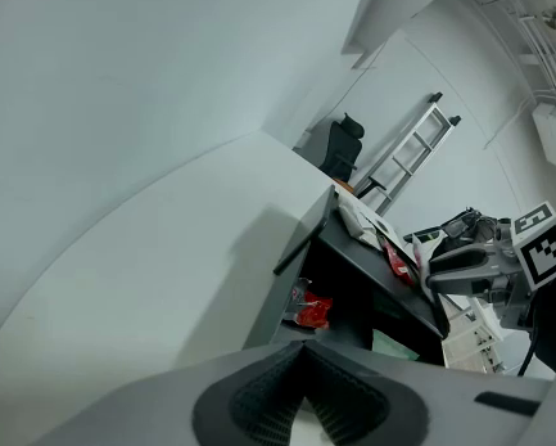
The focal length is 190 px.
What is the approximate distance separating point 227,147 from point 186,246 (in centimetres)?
27.0

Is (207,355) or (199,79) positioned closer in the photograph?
(207,355)

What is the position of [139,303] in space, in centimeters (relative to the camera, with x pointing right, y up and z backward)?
(-10.5, -5.7, -12.3)

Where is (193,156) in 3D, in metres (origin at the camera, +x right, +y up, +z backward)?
(-0.130, 0.103, -0.287)

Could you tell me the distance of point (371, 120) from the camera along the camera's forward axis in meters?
1.90

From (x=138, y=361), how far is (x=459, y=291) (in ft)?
1.10

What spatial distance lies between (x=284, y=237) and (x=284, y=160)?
0.31 m

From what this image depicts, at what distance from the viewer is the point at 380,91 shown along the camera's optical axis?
1729 millimetres

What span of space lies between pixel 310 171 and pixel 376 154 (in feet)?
6.41

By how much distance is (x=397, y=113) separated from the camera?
180.0 cm

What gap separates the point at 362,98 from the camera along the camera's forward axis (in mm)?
1802

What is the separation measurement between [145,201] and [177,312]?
0.409 feet

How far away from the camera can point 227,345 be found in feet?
0.44

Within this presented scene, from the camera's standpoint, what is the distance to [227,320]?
150 millimetres

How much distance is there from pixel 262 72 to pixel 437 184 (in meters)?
2.74

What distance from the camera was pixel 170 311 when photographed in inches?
5.19

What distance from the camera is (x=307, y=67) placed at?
607 mm

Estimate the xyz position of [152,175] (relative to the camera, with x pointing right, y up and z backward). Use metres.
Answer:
(-0.146, 0.057, -0.209)

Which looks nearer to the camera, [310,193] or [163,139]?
[163,139]

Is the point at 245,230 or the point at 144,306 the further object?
the point at 245,230

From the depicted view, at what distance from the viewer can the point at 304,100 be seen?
1.33 m

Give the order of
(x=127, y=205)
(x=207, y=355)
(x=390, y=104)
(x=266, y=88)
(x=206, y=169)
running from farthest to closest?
(x=390, y=104) > (x=266, y=88) > (x=206, y=169) > (x=127, y=205) > (x=207, y=355)

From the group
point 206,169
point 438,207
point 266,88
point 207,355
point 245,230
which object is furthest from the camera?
point 438,207
